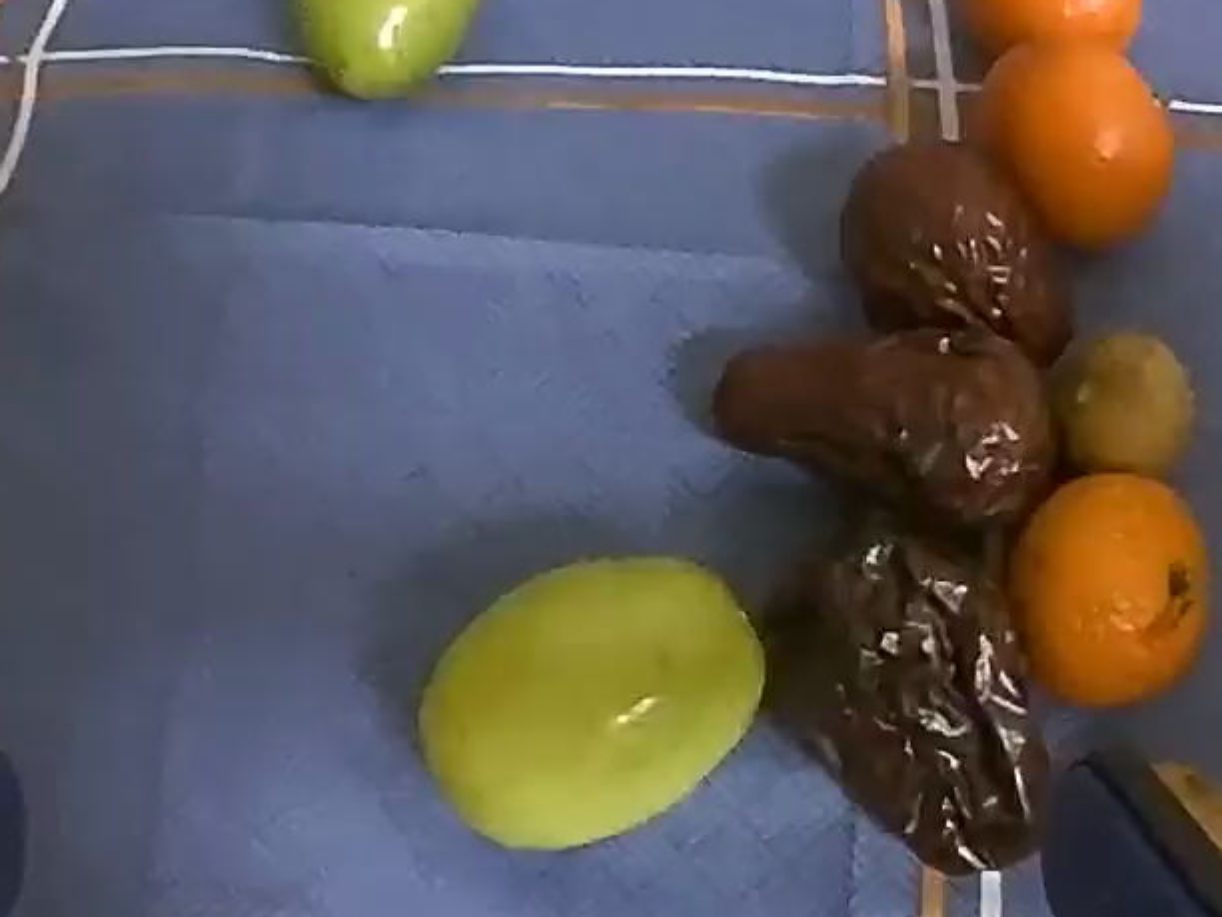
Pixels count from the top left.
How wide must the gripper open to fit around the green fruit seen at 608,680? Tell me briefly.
It's about 48 millimeters across.
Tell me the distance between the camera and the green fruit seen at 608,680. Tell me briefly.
Its depth is about 161 millimeters.
